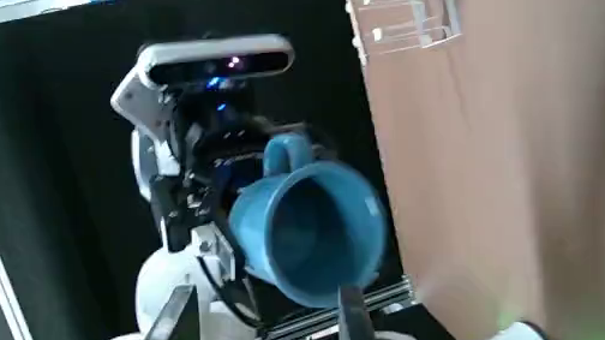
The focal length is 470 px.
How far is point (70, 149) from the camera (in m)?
1.30
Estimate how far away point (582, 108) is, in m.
0.63
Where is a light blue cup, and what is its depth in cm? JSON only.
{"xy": [307, 224], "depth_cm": 31.4}
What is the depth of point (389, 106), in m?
1.27
